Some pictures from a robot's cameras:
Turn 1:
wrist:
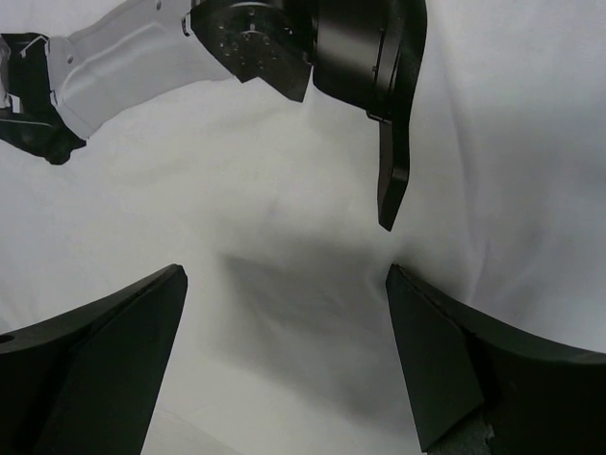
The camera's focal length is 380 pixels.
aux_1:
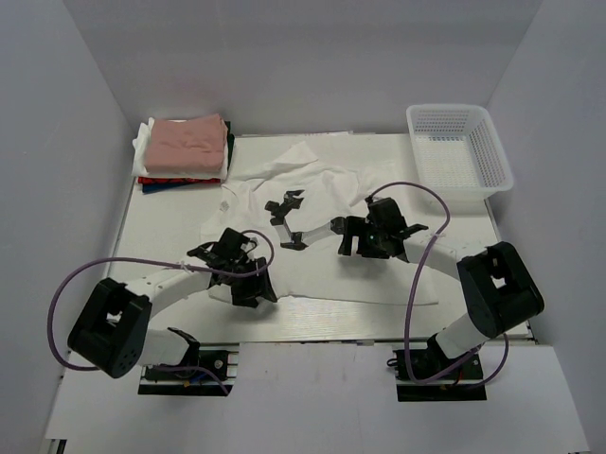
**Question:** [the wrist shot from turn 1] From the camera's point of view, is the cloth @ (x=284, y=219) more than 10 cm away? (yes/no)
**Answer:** Yes

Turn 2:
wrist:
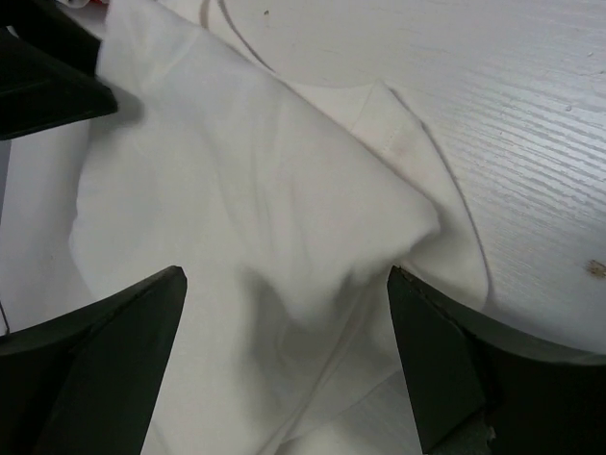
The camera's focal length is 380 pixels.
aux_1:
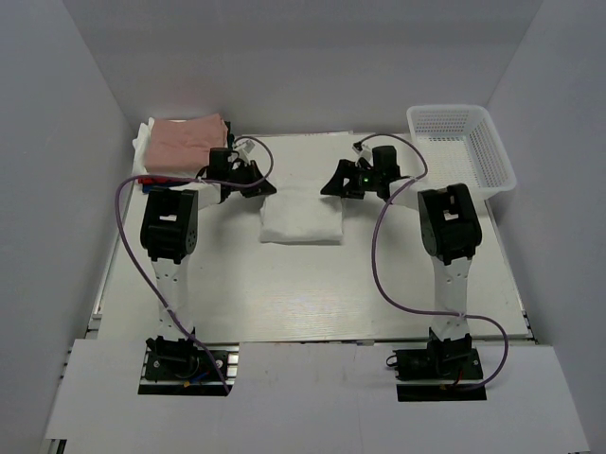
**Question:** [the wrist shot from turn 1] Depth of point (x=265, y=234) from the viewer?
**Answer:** 16.5 cm

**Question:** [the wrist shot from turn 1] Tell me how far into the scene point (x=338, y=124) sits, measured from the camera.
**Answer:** 13.8 cm

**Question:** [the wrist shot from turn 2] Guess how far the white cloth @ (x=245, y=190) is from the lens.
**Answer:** 20.7 cm

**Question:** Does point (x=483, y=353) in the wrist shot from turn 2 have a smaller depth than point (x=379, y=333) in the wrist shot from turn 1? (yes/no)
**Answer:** Yes

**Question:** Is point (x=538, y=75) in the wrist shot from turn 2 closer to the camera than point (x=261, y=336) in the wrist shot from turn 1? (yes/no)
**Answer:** Yes

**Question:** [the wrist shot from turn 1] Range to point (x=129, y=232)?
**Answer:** 19.5 cm

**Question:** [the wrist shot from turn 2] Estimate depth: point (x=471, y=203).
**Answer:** 14.7 cm

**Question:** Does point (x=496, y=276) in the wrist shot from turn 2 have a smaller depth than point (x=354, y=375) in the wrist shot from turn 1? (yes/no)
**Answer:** Yes

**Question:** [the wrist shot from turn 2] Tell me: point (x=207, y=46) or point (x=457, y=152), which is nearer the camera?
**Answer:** Point (x=457, y=152)

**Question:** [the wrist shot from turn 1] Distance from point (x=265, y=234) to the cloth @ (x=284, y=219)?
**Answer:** 1.3 cm

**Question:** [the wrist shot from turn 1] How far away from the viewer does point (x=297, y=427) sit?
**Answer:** 19.6 cm

